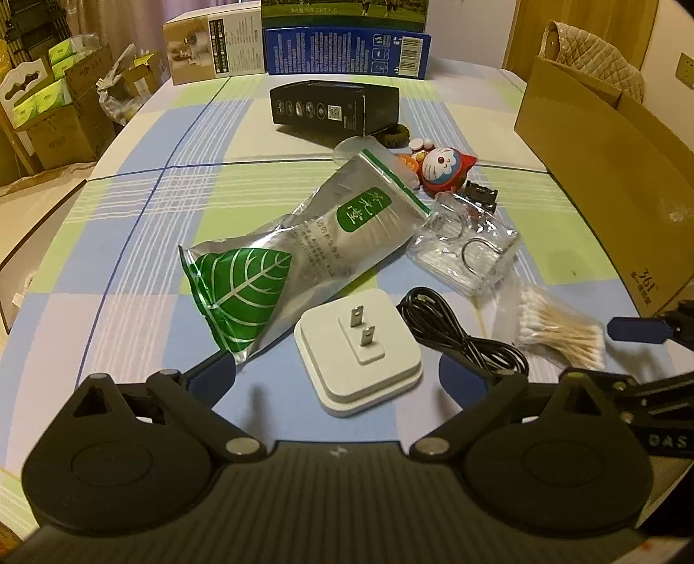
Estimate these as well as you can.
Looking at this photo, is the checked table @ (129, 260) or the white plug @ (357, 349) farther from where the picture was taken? the checked table
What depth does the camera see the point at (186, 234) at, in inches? 9.9 inches
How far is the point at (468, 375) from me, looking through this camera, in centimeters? 10.6 centimeters
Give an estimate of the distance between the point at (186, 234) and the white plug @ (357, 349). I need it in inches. 7.0 inches
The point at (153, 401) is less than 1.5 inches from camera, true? no
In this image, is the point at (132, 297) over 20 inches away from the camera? no
